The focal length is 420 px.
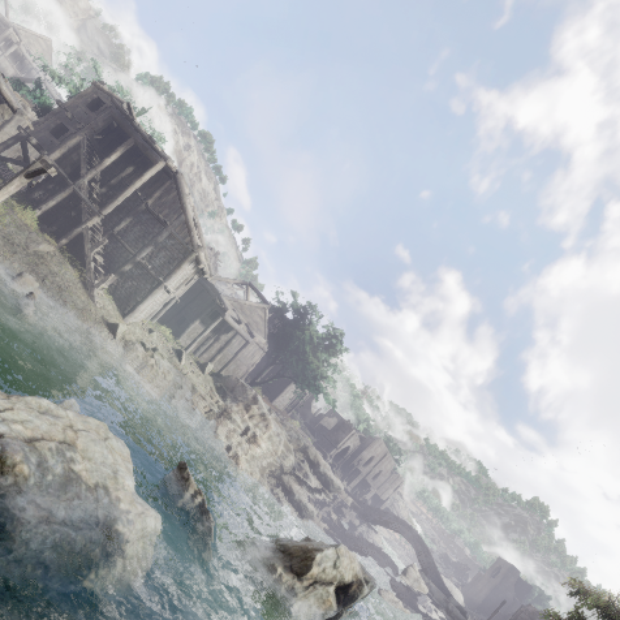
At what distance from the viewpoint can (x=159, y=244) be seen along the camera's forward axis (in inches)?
1105

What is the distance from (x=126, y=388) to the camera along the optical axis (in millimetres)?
20854

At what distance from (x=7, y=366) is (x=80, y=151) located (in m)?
19.0

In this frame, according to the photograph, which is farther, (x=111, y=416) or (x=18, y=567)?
(x=111, y=416)

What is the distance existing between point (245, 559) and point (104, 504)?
7285 millimetres

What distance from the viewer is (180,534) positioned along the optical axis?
525 inches

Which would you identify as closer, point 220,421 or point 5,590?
point 5,590

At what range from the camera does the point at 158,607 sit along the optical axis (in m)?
9.71

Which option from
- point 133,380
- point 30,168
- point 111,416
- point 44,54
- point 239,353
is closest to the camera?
point 30,168

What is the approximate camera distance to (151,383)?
24078 millimetres

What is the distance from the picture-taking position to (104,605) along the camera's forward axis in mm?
8317

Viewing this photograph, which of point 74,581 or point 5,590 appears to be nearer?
point 5,590

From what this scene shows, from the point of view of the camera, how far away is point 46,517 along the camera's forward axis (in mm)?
7882

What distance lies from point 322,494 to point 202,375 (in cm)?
2058

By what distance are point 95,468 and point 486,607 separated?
8869 cm

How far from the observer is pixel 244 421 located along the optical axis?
33.1 metres

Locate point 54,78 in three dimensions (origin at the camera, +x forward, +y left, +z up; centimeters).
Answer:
(3213, 1912, 1697)

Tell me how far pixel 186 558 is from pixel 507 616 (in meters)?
64.6

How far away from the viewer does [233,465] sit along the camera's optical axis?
27194 mm

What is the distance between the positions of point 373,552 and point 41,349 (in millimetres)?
42169

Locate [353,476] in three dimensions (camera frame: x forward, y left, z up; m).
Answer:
(66.53, -7.06, -27.59)

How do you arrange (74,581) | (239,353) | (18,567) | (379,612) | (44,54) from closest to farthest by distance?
(18,567) → (74,581) → (379,612) → (239,353) → (44,54)

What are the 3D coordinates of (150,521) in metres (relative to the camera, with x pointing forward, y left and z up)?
(10.54, 4.32, -5.73)
